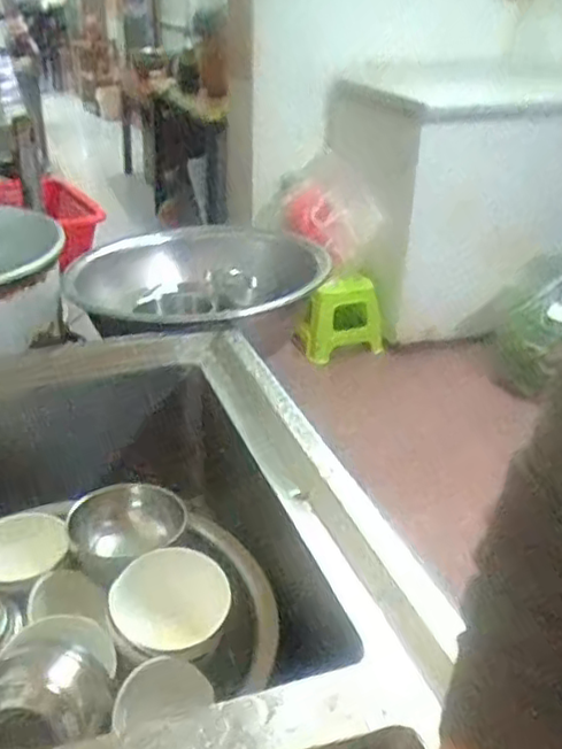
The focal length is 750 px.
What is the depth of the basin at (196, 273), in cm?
120.4
